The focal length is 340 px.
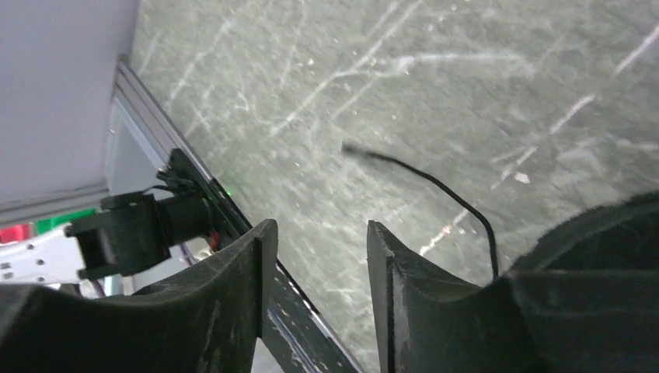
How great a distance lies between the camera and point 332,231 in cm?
34.5

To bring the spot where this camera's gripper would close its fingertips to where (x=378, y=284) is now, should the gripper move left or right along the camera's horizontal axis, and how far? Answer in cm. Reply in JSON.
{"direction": "right", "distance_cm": 2.0}

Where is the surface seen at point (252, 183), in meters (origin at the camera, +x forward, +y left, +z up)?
(0.405, 0.100, 0.002)

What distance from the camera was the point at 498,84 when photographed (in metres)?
0.227

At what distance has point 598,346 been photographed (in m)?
0.029

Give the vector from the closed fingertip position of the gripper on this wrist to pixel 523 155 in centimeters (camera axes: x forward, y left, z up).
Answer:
(7.8, -13.3, 3.8)

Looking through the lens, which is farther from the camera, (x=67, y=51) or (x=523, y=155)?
(x=67, y=51)

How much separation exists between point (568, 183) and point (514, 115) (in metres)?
0.056

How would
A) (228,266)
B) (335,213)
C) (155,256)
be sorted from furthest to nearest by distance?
(155,256), (335,213), (228,266)

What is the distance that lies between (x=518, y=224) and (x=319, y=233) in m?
0.191

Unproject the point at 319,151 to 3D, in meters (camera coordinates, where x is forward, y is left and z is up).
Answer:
(0.333, 0.016, 0.033)

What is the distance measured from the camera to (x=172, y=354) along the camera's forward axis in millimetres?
58

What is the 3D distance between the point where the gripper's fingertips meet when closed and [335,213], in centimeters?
18.9

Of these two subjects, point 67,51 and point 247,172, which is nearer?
point 247,172

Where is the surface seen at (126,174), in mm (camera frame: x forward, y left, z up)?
(607, 380, 19)

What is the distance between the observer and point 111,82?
55.3 cm

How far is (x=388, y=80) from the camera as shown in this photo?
0.900ft

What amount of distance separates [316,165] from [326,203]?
4.0 cm

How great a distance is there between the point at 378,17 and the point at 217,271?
9.79 inches

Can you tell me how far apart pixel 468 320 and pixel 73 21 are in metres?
0.603

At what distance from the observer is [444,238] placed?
0.899 feet

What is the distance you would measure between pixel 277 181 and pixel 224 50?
0.539ft

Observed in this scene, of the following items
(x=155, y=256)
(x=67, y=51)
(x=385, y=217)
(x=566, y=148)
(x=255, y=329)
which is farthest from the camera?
(x=67, y=51)

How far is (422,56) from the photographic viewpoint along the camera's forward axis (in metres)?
0.254

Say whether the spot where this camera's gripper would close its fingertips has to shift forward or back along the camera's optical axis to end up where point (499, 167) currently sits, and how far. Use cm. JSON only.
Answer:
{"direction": "forward", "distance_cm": 8.9}

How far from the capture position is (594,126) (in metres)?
0.201

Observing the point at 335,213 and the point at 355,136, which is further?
the point at 335,213
